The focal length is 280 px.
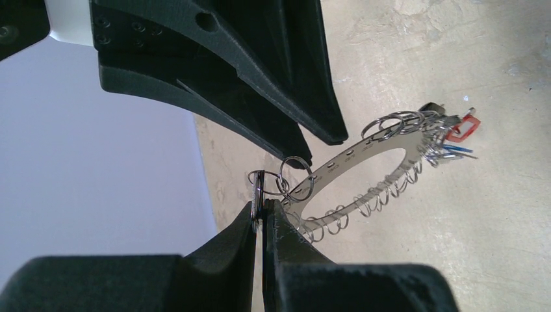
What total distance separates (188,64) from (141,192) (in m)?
0.60

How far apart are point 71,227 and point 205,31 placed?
627 millimetres

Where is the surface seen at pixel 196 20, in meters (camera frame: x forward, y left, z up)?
(0.111, 0.033, 0.055)

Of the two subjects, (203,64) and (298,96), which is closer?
(298,96)

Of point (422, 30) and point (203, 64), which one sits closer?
point (203, 64)

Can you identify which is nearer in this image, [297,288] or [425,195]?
[297,288]

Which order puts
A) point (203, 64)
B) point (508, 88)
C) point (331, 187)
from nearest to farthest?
point (203, 64) < point (508, 88) < point (331, 187)

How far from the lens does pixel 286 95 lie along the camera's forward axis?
125 millimetres

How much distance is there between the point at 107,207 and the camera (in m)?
0.61

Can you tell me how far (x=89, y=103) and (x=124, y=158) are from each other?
0.15 meters

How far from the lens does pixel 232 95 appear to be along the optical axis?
154 mm

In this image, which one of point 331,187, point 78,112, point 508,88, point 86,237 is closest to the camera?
point 508,88

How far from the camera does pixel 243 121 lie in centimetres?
15.0

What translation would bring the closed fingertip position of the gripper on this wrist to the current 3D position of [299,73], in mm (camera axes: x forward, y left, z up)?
(-14, -17, 65)

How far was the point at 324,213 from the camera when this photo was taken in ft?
1.46

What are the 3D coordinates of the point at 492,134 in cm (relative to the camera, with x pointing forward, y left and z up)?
(27.8, -21.4, 2.4)

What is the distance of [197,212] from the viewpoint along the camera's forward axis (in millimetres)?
741

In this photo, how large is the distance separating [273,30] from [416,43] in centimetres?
26.2

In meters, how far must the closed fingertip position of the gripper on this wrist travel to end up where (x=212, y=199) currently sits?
0.61

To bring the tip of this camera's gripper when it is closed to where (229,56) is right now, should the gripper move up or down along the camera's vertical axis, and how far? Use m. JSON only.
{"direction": "up", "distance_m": 0.068}

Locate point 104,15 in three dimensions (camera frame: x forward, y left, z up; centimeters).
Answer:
(12.4, 7.9, 6.4)

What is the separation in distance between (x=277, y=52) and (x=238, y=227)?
0.08 meters

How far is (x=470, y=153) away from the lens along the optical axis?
29.2cm

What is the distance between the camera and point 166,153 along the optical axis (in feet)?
2.40

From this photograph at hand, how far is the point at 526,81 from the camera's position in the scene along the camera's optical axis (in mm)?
256

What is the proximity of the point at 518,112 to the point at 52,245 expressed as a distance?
0.75 metres

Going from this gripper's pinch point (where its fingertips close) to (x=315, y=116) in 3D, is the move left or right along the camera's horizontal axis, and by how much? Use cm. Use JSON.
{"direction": "right", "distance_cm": 2.4}
